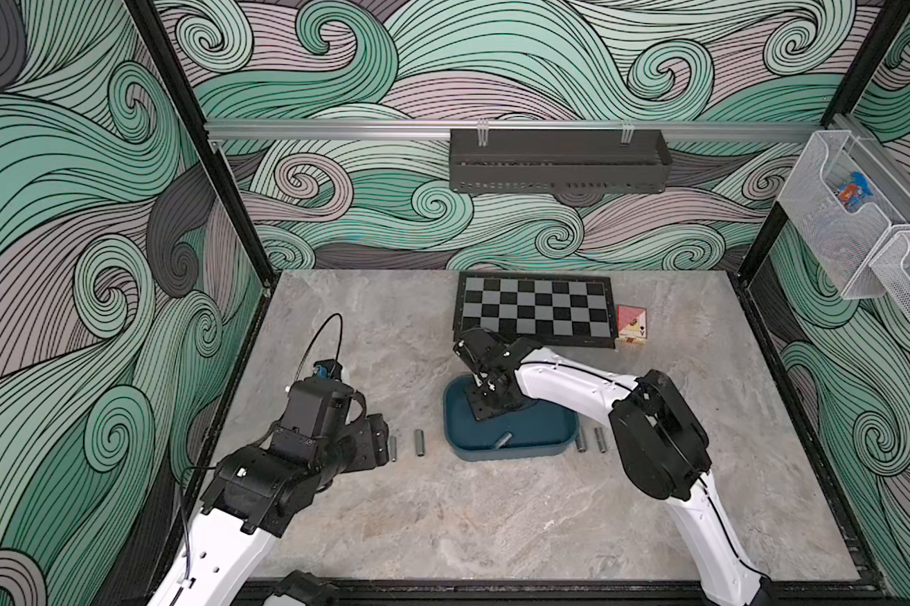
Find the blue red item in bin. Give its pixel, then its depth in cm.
(857, 188), 84.5 cm
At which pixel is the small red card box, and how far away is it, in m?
(631, 321), 1.119 m
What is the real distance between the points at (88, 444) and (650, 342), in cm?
101.6
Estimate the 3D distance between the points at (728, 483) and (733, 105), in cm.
70.2
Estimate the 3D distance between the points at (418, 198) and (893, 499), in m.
1.039
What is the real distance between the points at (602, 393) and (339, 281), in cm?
80.8
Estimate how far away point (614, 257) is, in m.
1.240
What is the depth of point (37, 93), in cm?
64.1
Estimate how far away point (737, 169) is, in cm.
105.9
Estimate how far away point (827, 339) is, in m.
0.991
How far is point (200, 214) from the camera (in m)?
1.004
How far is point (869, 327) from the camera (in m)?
0.888
